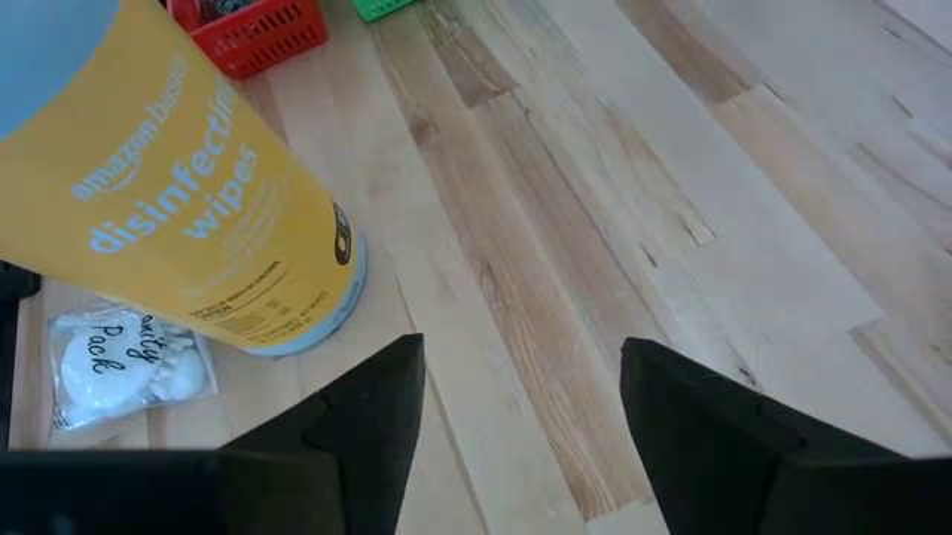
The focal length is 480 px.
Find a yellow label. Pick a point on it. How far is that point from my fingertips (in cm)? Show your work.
Where the fingertips would meet: pixel (522, 351), depth ≈ 10.9 cm
Yellow label: pixel (167, 208), depth ≈ 17.0 cm
Ahead = object depth − fingertip depth = 17.0 − 10.9 = 6.1 cm
Right of the fingertips ≈ -12.0 cm
Down from the fingertips ≈ -4.0 cm
Straight-line distance = √(ahead² + right² + down²) = √(6.1² + (-12.0)² + (-4.0)²) = 14.0 cm
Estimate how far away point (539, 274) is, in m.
0.280
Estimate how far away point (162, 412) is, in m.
0.296
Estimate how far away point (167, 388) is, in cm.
28.6
